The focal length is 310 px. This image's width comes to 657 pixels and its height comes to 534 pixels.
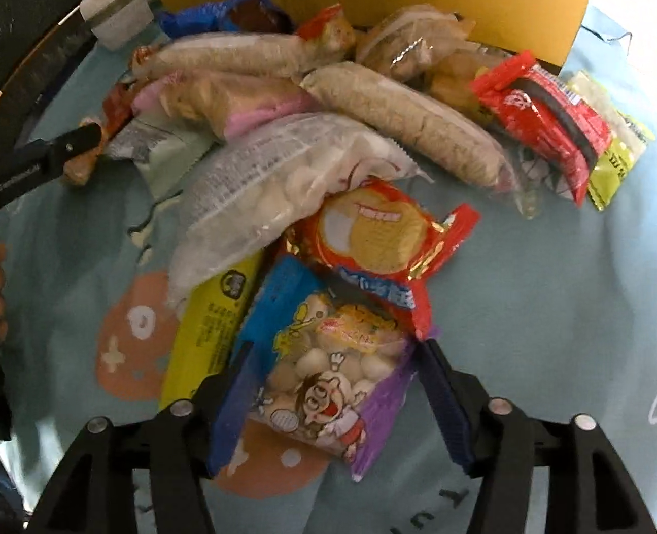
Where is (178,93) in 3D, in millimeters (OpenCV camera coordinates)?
(-84, -96, 140)

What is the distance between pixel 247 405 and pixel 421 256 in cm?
8.1

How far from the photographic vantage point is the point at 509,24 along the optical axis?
13.2cm

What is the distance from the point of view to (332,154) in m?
0.099

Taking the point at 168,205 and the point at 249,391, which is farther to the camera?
the point at 168,205

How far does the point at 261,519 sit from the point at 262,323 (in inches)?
3.69

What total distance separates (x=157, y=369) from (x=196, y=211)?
0.089m

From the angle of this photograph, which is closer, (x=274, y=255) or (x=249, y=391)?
(x=249, y=391)

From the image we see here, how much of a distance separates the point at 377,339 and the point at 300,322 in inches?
1.19

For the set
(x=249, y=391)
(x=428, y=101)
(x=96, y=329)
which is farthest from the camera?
(x=96, y=329)

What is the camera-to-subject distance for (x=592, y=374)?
9.9 cm

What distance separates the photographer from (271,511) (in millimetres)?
106

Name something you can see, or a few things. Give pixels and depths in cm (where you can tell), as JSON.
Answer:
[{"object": "red biscuit pack", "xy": [381, 244], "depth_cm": 11.4}, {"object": "lime sachet", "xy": [615, 147]}, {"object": "yellow-green bar", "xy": [214, 325], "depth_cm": 12.2}]

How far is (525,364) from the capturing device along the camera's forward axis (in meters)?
0.110

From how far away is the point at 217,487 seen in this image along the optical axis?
112mm

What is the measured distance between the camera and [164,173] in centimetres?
17.1

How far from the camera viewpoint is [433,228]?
112mm

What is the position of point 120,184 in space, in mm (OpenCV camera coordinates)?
(-154, -60, 187)
